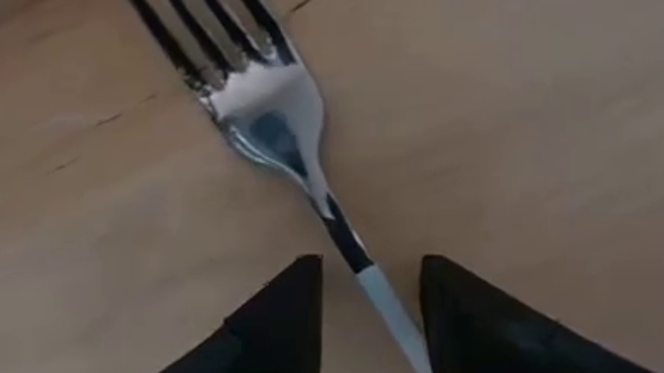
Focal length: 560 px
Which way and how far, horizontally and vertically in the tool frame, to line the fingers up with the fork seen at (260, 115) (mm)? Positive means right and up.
-23, 33
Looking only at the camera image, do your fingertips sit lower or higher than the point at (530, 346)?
higher
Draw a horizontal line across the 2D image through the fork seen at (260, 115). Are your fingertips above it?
no
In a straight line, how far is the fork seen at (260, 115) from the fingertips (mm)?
40
